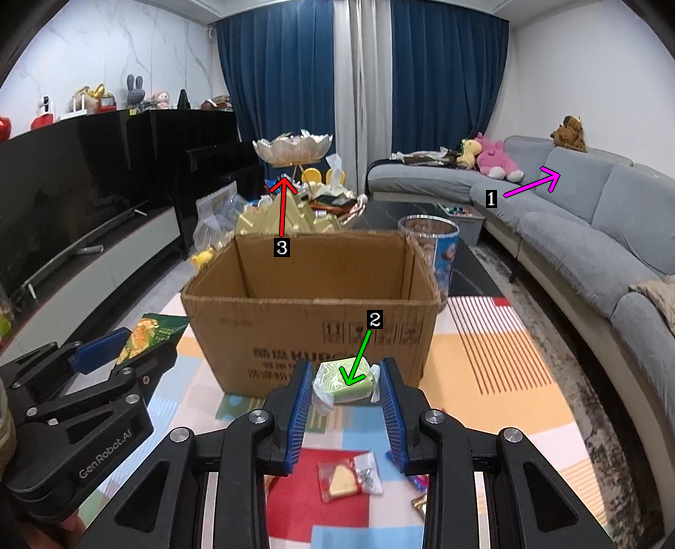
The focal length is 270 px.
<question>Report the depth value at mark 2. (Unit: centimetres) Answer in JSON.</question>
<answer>{"result_cm": 10.7}</answer>
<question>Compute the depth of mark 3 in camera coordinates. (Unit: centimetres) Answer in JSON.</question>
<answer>{"result_cm": 97.8}</answer>
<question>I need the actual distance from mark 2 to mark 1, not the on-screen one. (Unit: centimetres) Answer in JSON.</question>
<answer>{"result_cm": 211.9}</answer>
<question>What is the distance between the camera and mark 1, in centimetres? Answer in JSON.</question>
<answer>{"result_cm": 133.4}</answer>
